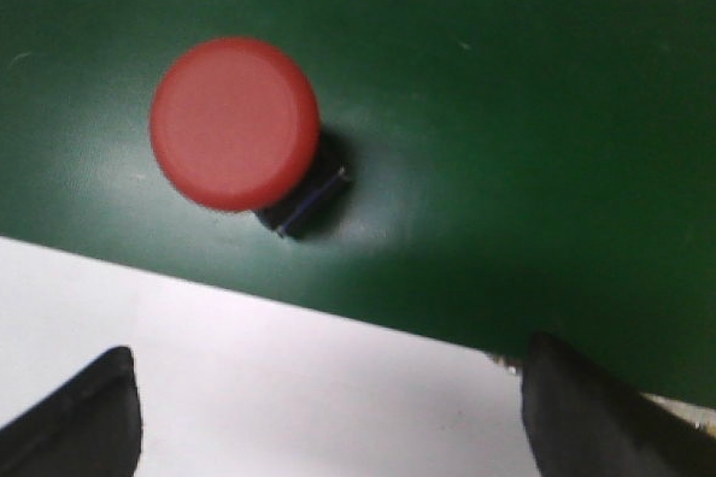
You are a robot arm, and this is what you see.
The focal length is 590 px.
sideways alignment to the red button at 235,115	2.1 cm left.
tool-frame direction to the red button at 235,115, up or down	Up.
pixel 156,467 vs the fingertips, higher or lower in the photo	Lower.
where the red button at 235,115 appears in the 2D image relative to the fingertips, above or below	Above.
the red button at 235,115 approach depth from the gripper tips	1.6 cm.
